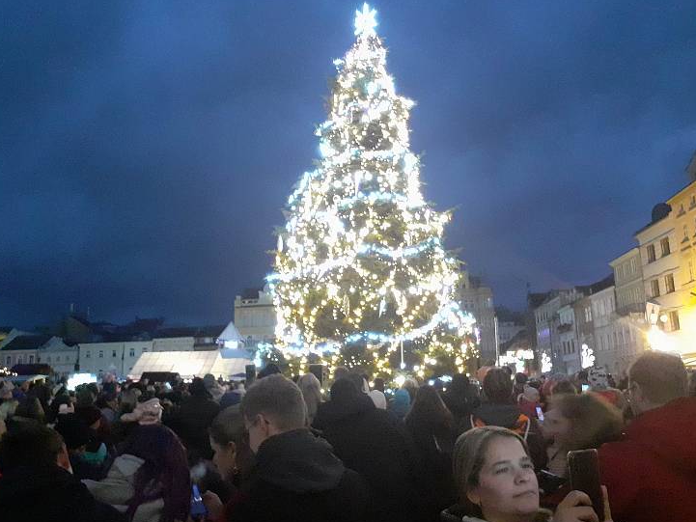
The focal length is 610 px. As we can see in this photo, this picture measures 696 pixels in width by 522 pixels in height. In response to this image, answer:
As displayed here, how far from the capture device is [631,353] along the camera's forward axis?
58649 millimetres

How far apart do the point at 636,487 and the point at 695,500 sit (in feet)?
0.89

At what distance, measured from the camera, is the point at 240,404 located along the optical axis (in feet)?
12.0

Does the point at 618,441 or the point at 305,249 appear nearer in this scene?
the point at 618,441

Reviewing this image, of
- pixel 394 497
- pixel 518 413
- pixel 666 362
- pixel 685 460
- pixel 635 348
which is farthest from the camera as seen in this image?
pixel 635 348

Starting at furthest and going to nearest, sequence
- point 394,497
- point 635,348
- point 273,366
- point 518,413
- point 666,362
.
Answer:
point 635,348 > point 273,366 > point 518,413 > point 394,497 > point 666,362

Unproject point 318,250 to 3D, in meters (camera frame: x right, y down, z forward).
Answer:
(-1.18, -0.42, 24.11)

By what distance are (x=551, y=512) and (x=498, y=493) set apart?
0.21 m

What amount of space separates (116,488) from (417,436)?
10.6ft

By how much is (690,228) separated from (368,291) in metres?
33.4

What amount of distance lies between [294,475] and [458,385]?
15.8 feet

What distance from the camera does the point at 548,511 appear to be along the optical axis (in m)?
2.21

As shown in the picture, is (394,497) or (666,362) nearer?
(666,362)

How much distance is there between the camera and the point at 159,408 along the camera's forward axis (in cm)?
480

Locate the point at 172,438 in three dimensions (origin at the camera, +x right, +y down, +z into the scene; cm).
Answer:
(-97, 98, 337)

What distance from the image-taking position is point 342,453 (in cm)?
459

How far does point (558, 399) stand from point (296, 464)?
4.73ft

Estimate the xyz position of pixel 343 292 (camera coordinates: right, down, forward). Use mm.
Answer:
(-177, 1180, 22523)

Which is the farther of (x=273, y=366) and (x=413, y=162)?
(x=413, y=162)

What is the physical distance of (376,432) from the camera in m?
4.71

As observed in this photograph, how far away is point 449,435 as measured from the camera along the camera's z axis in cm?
576

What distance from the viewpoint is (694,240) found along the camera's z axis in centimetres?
4349

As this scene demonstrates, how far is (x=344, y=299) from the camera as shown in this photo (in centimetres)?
2230
